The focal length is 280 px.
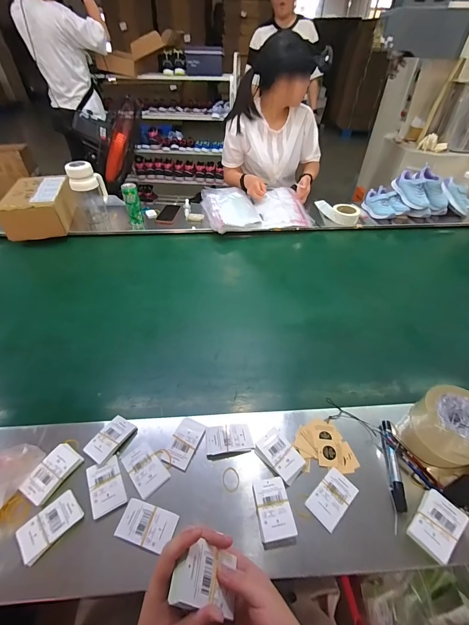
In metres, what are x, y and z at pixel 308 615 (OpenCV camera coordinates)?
(0.115, 0.473, 0.435)

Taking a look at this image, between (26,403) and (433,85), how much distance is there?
1878 millimetres

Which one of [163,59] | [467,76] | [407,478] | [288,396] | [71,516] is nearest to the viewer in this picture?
[71,516]

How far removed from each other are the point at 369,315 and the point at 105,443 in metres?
0.676

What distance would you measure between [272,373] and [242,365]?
7.3 centimetres

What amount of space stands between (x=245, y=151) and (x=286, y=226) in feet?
1.451

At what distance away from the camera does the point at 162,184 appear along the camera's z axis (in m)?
2.340

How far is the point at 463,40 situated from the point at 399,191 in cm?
55.1

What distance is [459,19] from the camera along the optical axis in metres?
0.987

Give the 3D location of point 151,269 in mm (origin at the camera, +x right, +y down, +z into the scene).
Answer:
(-277, -142, 930)

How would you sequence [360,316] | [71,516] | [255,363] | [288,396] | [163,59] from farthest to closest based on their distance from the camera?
[163,59], [360,316], [255,363], [288,396], [71,516]

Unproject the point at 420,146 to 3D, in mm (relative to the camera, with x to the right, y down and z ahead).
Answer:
(824, -735, 1237)

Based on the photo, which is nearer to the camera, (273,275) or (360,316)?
(360,316)

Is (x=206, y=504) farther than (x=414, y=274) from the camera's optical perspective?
No

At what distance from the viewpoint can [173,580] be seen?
261 mm

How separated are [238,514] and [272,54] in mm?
1401

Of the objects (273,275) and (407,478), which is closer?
(407,478)

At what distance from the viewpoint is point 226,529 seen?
0.419m

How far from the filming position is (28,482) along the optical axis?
0.443 metres

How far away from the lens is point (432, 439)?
16.69 inches

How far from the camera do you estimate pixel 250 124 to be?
3.819 feet

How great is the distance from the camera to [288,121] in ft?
3.897

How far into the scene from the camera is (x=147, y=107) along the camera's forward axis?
6.828 feet
